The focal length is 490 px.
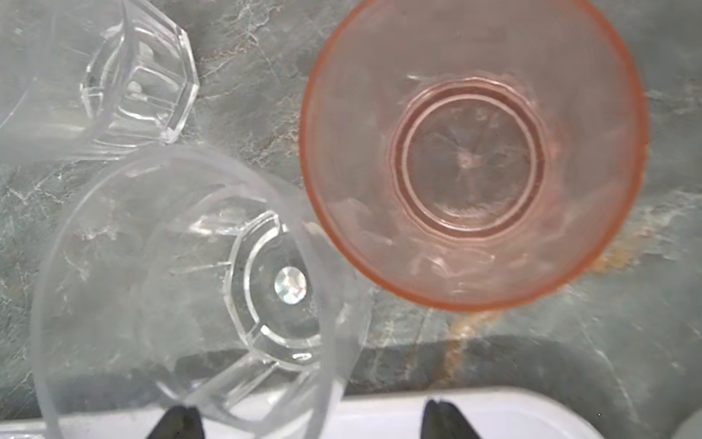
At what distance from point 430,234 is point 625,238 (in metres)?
0.06

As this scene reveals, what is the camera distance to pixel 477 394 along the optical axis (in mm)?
174

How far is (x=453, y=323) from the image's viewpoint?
18.7cm

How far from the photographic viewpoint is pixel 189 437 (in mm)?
90

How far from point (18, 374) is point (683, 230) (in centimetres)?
29.2

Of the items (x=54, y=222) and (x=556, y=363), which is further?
(x=54, y=222)

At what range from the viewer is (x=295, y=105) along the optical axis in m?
0.20

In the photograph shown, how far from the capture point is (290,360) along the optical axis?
20.3cm

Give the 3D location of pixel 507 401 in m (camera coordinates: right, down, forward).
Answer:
(0.050, 0.053, 0.172)

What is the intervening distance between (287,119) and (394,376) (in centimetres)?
10.3

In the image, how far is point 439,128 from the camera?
185 millimetres

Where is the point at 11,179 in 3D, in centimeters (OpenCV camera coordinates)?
(-18.1, -2.0, 24.4)

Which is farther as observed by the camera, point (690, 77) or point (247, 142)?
point (247, 142)

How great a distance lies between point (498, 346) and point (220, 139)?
0.444 ft

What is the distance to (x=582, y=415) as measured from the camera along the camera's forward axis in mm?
177

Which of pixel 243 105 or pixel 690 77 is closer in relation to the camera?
pixel 690 77

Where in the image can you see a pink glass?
(474, 134)

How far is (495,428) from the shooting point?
180 millimetres
